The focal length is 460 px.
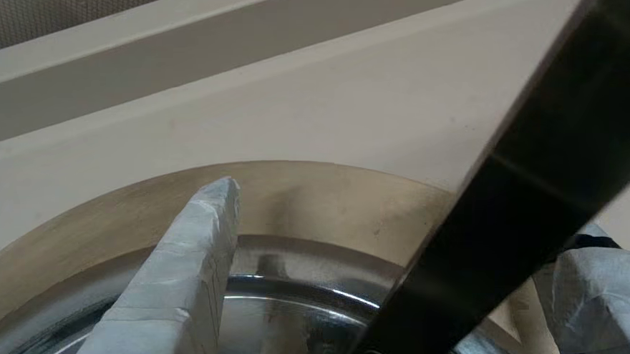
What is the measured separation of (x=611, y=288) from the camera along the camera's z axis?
3.08 inches

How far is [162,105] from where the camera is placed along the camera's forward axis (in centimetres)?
18.4

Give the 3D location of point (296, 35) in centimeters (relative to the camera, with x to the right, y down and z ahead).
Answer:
(-0.7, -5.3, 17.7)

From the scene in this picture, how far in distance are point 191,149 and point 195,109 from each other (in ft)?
0.05

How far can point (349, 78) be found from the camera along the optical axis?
0.573ft

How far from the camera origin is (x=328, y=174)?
155mm

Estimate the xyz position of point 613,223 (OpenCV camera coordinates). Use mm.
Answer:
(95, 15, 141)

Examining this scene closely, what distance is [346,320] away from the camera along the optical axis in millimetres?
135

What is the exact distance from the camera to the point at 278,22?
0.560 ft

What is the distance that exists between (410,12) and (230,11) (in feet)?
0.22

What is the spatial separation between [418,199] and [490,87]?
0.167ft

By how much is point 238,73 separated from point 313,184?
0.06 metres

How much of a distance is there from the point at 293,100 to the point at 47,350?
0.12 m

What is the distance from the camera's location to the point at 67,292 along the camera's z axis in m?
0.15

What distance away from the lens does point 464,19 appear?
6.86 inches

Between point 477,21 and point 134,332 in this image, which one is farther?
point 477,21

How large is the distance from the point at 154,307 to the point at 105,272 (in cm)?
8.0

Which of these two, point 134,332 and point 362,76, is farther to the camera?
point 362,76

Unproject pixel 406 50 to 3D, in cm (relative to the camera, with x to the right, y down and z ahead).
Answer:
(3.4, -4.7, 17.5)

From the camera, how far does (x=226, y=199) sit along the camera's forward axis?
116 millimetres

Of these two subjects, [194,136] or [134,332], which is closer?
[134,332]
